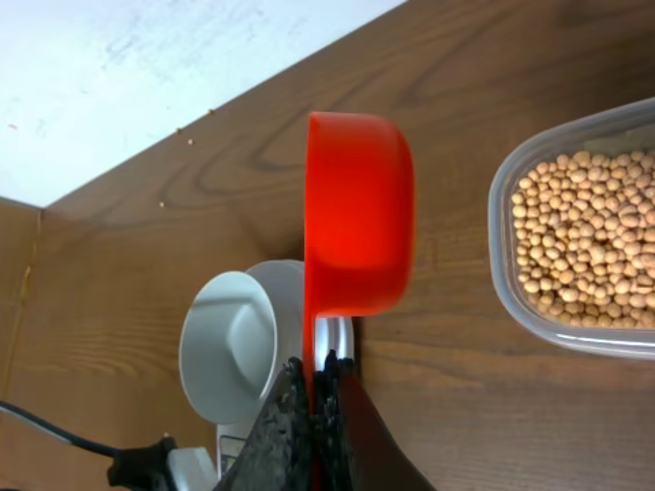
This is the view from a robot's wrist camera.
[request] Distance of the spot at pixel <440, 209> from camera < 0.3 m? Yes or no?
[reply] No.
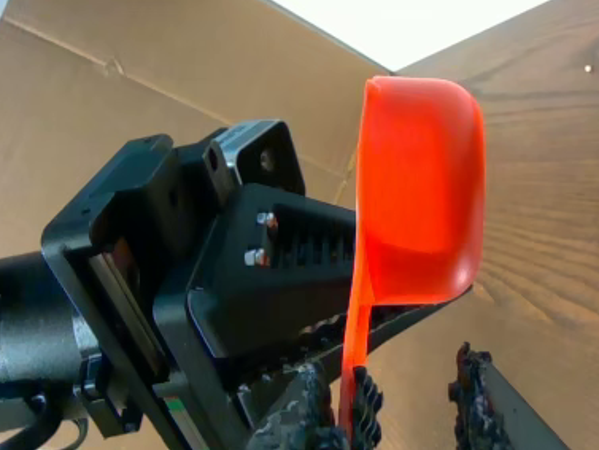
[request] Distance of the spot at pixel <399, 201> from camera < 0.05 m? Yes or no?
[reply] No.
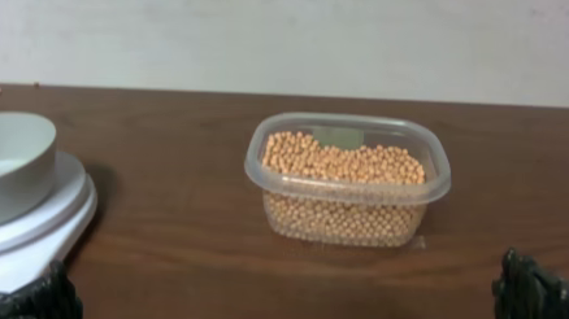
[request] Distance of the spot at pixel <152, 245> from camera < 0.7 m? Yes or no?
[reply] Yes.
